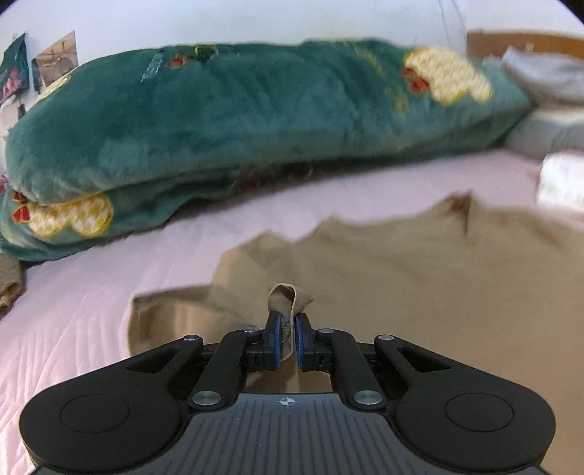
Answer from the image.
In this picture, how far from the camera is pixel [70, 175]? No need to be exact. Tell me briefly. Estimated at 12 inches.
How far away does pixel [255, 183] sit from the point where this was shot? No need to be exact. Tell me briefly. 19 inches.
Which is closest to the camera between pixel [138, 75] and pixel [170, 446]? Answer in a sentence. Pretty sure it's pixel [170, 446].
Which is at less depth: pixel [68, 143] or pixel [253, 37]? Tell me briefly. Should be pixel [68, 143].
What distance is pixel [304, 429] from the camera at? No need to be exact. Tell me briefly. Roughly 2 inches from the viewpoint.
